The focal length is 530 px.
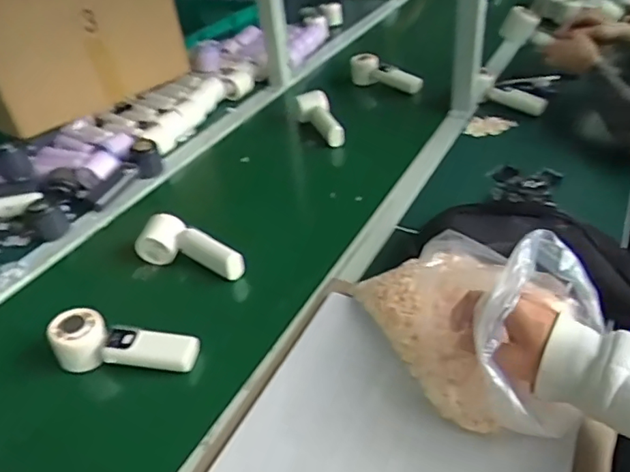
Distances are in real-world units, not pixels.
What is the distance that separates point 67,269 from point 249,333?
0.305 meters

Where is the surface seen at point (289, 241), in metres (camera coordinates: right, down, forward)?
(-0.061, 0.012, 1.252)

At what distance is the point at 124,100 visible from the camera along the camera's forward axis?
3.683 ft

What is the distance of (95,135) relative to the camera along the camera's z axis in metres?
1.021

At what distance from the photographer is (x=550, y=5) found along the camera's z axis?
1.361m

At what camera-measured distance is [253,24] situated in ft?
4.404

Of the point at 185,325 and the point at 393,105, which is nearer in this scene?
the point at 185,325

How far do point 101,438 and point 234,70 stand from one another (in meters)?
0.862

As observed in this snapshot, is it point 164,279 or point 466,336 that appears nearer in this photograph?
point 466,336

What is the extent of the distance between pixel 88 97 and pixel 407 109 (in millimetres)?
675

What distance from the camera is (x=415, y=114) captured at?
1183 millimetres

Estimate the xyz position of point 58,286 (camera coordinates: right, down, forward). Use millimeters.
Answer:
(-376, 74, 771)

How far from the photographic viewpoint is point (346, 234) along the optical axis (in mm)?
1227

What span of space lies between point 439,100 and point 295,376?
2.563 ft

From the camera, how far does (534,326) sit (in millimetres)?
457

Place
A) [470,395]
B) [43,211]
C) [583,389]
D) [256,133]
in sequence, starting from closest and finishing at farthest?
[583,389], [470,395], [43,211], [256,133]

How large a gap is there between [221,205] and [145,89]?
32.6 centimetres

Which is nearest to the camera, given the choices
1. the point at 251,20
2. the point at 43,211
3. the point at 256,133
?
the point at 43,211

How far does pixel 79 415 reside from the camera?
1.963 ft

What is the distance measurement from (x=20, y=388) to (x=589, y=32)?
1.145 meters

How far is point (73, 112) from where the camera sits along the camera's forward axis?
1.055 m

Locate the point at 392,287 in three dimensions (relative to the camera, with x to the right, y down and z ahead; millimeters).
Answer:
(92, 61, 623)
